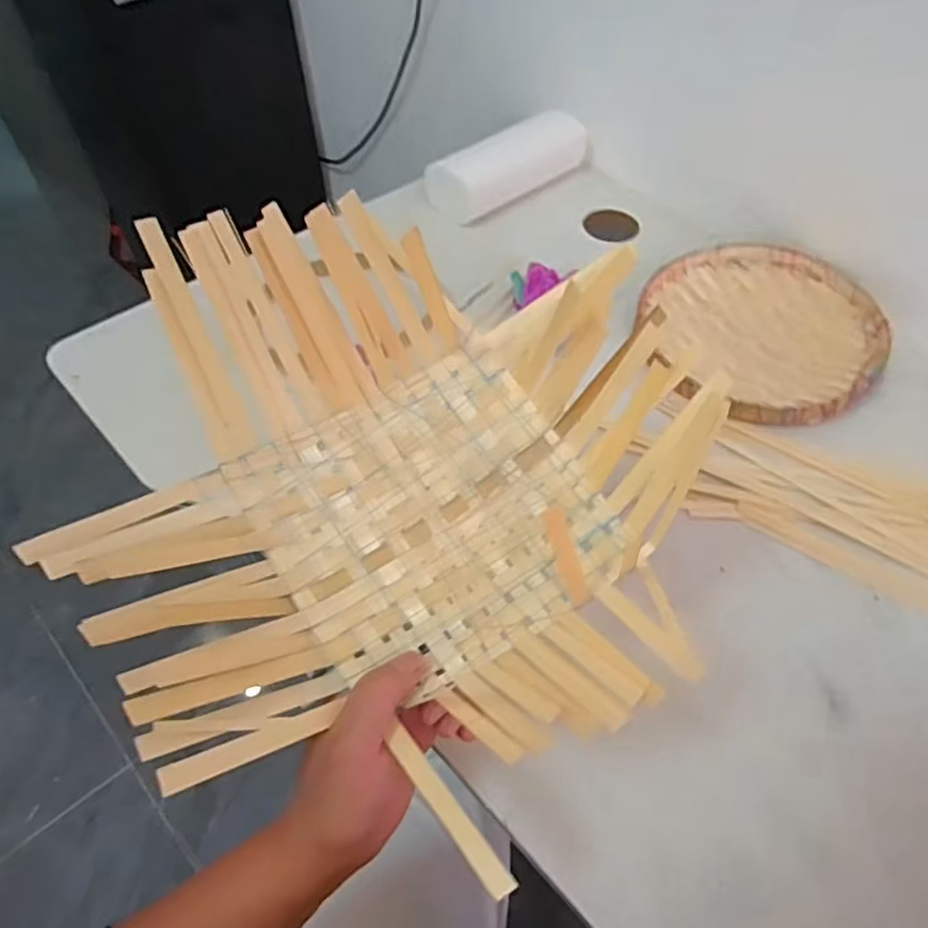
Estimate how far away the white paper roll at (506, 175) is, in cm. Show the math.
Opposite edges: (430, 204), (586, 130)
Actual size ≈ 18.5 cm
Apparent size = √((586 - 430)² + (204 - 130)²) = 173 px
Focal length ≈ 650 px
Distance = focal length · actual size / apparent size = 650 · 18.5 / 173 = 69.5 cm
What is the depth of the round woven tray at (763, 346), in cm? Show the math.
Opposite edges: (635, 320), (889, 320)
Actual size ≈ 23.1 cm
Apparent size = 889 - 635 = 254 px
Distance = focal length · actual size / apparent size = 650 · 23.1 / 254 = 59.1 cm
